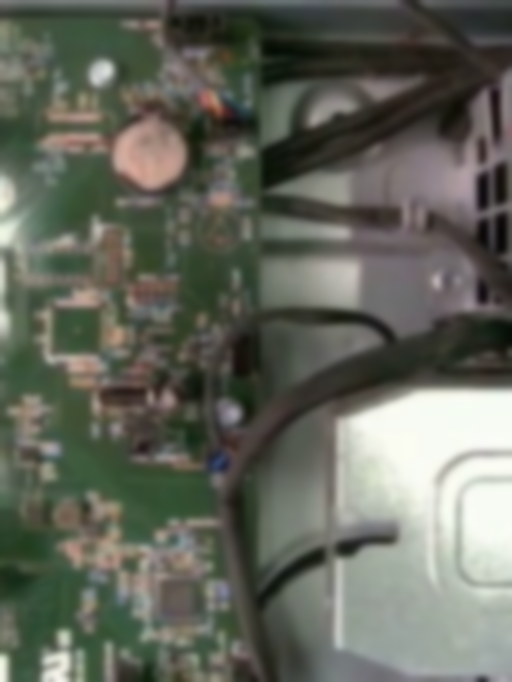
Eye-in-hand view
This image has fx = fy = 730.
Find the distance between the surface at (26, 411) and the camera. Approximately 20.2 centimeters
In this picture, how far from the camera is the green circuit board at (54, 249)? Approximately 20.0 centimeters
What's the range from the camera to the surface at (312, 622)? Approximately 22.2 centimeters
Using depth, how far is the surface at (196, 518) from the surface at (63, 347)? Approximately 6.0 centimeters
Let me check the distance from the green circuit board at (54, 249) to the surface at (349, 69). Approximately 10.3 centimeters
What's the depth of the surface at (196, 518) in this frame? Approximately 20.6 centimeters
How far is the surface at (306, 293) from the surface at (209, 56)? Approximately 7.4 centimeters
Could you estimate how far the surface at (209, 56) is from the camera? Approximately 19.9 centimeters
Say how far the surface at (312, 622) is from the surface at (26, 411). Approximately 10.4 centimeters
